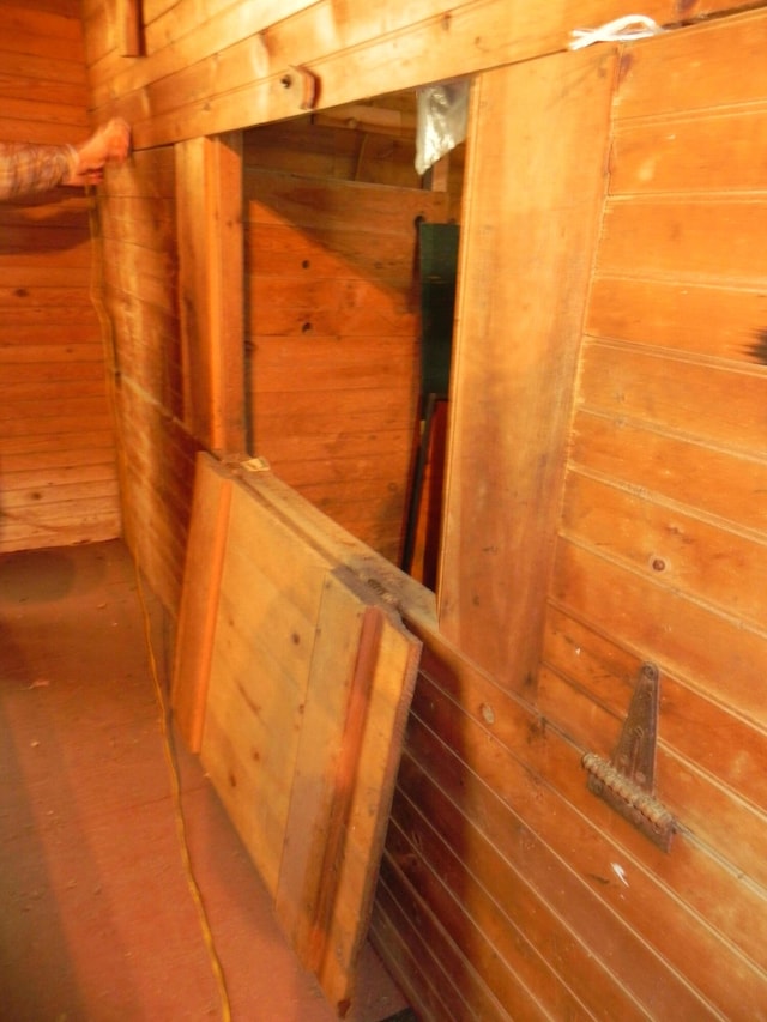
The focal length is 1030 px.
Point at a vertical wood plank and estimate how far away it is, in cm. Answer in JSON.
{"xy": [520, 345], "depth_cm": 112.6}
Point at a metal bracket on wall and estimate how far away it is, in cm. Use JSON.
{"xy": [634, 766], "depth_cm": 108.7}
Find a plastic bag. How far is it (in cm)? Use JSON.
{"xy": [440, 121], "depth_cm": 137.0}
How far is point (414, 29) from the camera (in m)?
1.20
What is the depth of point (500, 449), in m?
1.18
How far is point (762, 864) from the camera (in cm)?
98.4
